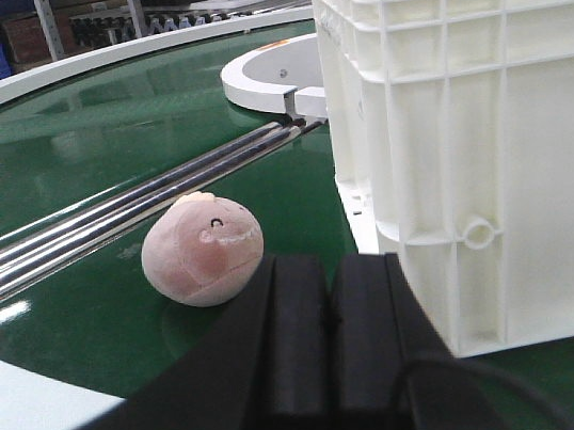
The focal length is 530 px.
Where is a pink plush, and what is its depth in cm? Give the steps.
Position in the image: (203, 250)
Opposite edges: (167, 297), (238, 203)
Size in the image = √((238 − 167)² + (297 − 203)²) = 118 px
Physical size ≈ 8.0 cm
Depth = focal length × physical size ÷ size in the image = 530 × 8.0 ÷ 118 = 35.9 cm
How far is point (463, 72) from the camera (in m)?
0.252
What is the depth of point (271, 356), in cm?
8.4
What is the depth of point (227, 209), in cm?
37.4
